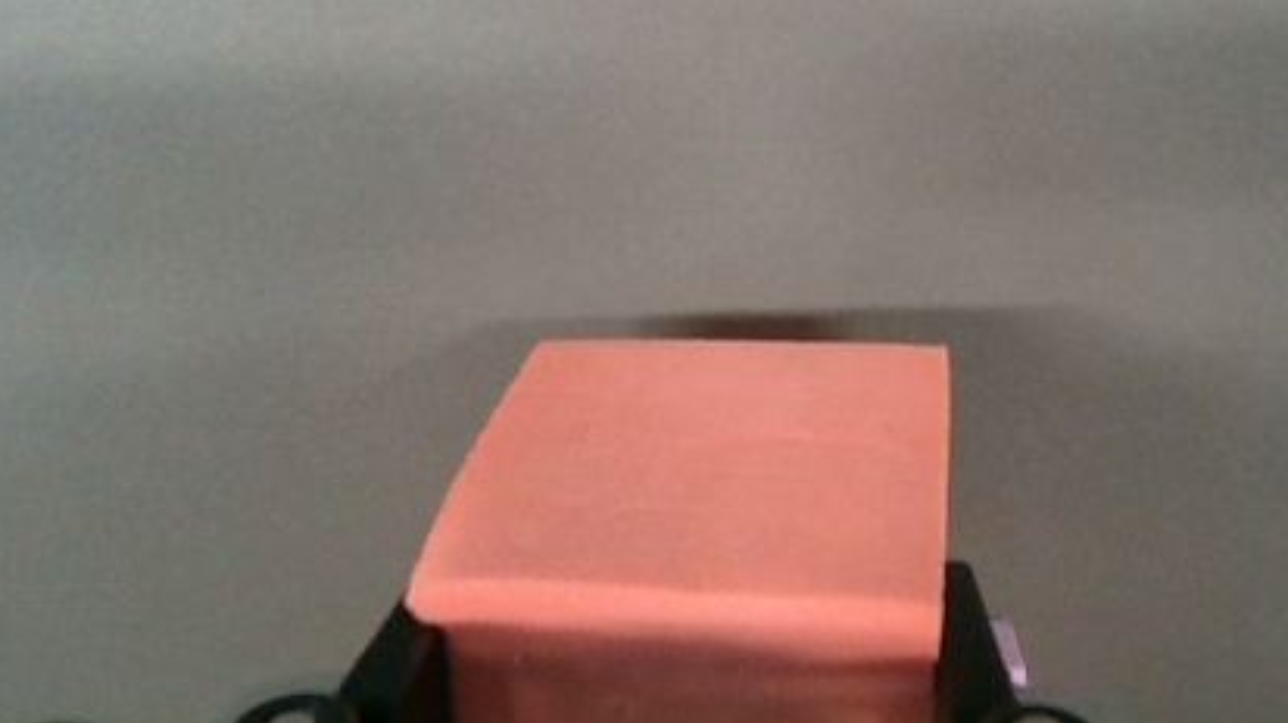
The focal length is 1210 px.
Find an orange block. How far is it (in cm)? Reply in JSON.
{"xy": [678, 574], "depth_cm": 13.4}
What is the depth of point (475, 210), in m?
0.207
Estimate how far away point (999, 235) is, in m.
0.209
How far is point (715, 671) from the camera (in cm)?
13.1
